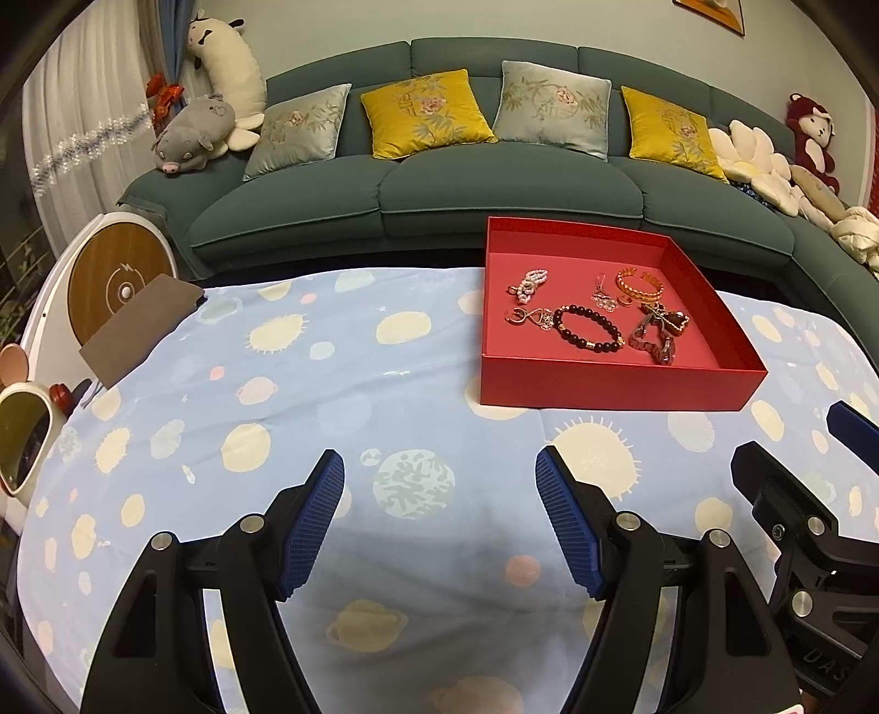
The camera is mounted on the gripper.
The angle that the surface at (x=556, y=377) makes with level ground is 89 deg.
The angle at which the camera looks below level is 44 deg.
